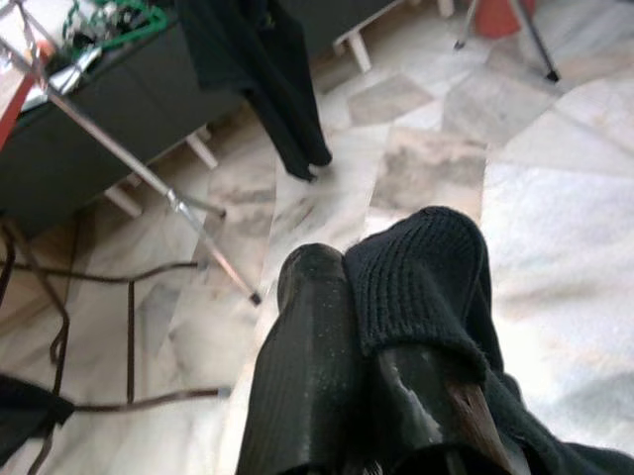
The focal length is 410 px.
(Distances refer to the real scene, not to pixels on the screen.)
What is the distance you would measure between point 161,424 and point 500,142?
1115 mm

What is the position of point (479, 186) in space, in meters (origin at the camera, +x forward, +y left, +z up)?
(1.000, -0.395, 0.122)

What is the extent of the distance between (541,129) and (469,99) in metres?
0.253

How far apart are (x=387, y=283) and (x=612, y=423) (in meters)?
0.782

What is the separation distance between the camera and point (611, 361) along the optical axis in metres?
0.682

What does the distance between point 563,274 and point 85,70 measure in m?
1.356

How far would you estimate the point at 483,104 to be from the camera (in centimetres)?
115.9

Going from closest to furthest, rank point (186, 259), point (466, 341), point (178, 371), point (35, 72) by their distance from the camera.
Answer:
1. point (466, 341)
2. point (35, 72)
3. point (178, 371)
4. point (186, 259)

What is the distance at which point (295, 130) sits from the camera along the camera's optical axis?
3.273 ft

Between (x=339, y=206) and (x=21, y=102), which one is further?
(x=339, y=206)

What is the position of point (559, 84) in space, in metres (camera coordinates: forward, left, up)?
(1.083, -0.643, 0.408)

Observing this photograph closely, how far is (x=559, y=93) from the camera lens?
1.064 meters

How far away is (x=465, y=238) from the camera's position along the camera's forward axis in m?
0.075

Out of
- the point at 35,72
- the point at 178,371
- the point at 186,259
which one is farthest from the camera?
the point at 186,259

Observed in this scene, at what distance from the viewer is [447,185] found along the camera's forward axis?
1044 mm

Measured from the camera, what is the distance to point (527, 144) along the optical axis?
1.013 meters

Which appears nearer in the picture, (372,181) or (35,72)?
(35,72)

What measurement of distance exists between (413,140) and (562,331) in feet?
2.206

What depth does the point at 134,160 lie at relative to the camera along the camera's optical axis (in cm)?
92.3

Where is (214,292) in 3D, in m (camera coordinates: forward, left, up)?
(1.175, 0.312, -0.167)

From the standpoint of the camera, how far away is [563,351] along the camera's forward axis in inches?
28.38

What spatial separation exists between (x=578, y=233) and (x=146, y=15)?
1.311 m
